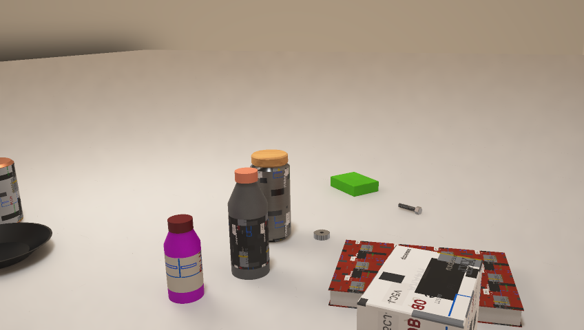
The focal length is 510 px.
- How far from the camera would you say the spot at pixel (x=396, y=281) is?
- 34.6 centimetres.
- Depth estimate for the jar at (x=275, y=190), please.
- 76.7 centimetres.
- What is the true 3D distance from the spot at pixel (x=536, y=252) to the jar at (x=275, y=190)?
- 39.0 centimetres.
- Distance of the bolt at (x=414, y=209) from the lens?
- 89.9 centimetres.
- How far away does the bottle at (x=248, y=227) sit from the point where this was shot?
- 66.2 centimetres.
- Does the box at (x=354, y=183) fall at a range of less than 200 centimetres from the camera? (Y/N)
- Y.
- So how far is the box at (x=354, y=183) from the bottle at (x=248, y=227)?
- 38.4 centimetres.
